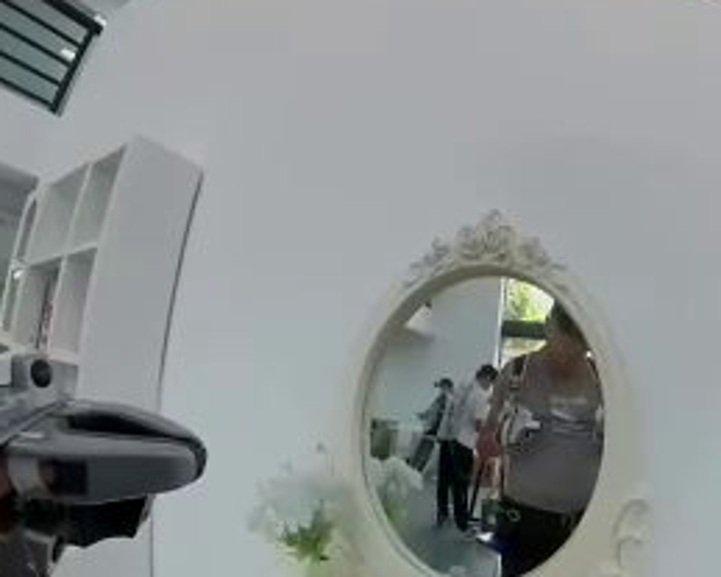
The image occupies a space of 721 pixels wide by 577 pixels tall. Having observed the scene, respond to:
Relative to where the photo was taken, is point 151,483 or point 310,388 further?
point 310,388

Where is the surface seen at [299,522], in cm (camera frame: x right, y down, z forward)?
(-11.7, 37.7, 64.0)

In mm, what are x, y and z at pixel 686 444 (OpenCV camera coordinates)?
(497, 232, 487)

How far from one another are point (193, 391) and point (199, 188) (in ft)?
1.998

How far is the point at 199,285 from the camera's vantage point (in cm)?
120.0

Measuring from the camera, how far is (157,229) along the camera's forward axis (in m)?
1.285

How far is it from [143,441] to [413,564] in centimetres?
65.5

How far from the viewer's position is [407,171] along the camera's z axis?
905 mm

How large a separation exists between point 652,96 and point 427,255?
549 millimetres

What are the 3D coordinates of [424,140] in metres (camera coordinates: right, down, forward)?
(0.128, -0.322, 0.906)

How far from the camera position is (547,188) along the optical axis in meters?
0.729

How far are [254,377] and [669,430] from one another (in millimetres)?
873

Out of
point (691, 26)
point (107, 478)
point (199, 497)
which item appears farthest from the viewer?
point (199, 497)

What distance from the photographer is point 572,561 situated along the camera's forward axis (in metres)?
0.504

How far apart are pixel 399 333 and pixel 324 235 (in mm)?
296

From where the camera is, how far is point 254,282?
106.5 centimetres

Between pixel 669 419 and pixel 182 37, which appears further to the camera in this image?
pixel 182 37

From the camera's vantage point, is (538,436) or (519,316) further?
(519,316)

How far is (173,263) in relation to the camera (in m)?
1.331

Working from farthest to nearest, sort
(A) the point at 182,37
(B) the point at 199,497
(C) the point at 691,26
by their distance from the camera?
(A) the point at 182,37
(B) the point at 199,497
(C) the point at 691,26

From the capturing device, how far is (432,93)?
937 millimetres

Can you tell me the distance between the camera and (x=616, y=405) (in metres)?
0.537

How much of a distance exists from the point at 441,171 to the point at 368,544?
755 mm
